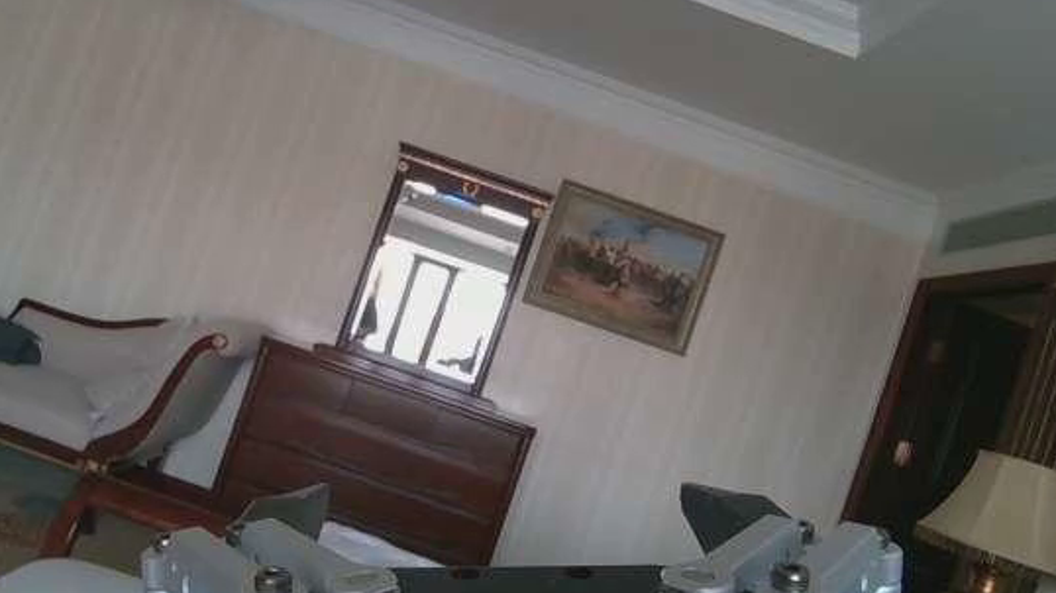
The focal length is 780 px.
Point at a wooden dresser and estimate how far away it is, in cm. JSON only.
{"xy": [371, 448], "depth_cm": 299.8}
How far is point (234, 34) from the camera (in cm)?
347.1
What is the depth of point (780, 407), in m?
3.503
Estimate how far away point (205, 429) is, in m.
3.340
